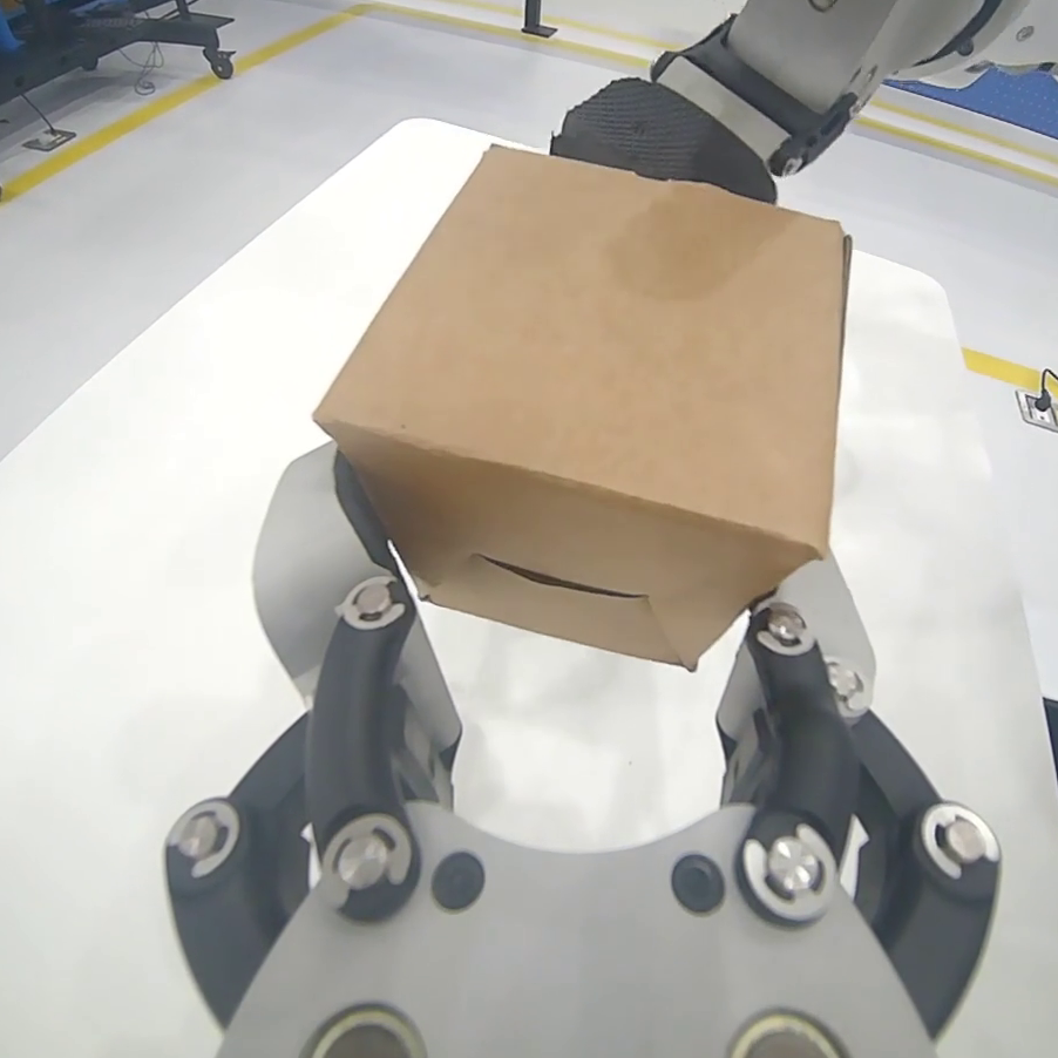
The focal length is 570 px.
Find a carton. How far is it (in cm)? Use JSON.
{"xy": [618, 374], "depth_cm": 9.4}
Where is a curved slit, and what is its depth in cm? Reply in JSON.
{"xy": [558, 576], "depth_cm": 11.0}
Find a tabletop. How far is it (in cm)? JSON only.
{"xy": [42, 619], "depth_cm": 24.7}
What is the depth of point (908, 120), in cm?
243.8
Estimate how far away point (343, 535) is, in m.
0.092
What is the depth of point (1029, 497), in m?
1.265
